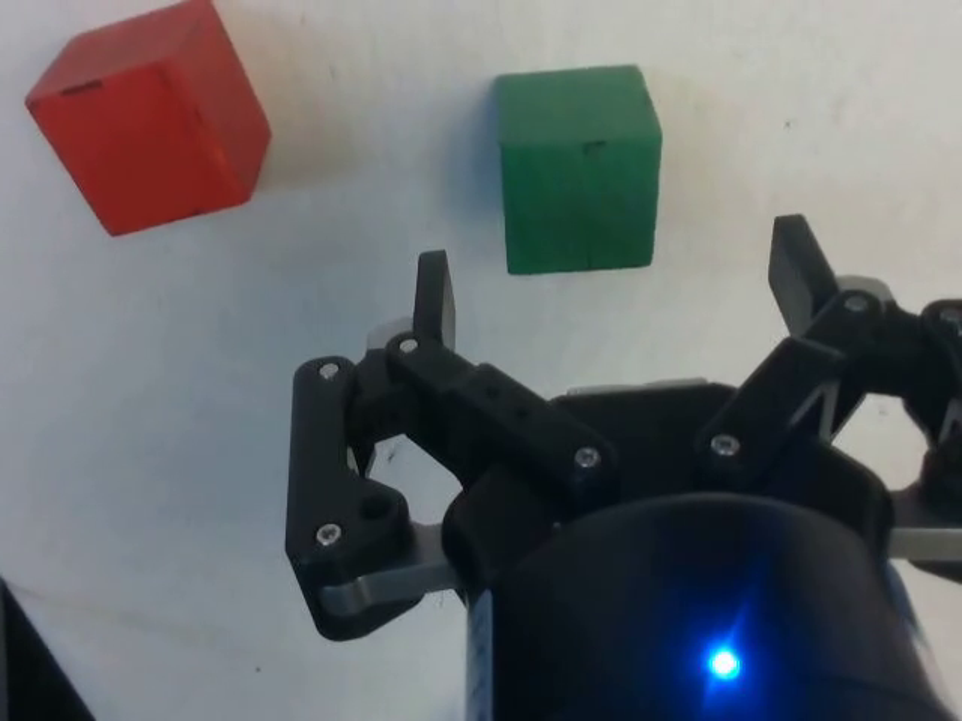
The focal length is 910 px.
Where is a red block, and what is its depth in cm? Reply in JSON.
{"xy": [145, 105], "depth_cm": 26.4}
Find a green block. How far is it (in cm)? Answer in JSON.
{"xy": [579, 131], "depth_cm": 27.9}
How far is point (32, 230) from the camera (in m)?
0.353
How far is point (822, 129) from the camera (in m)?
0.327
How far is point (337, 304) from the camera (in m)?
0.377
